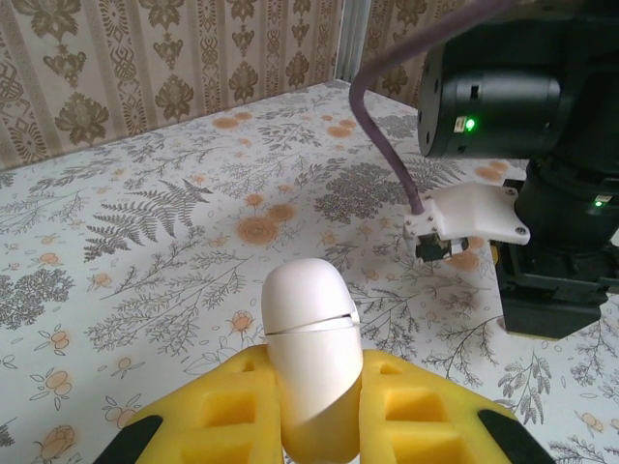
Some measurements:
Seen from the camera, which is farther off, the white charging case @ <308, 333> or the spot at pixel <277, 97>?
The spot at pixel <277, 97>.

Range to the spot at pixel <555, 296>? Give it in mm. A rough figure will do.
221 mm.

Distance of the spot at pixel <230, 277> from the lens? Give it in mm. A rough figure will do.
348 mm.

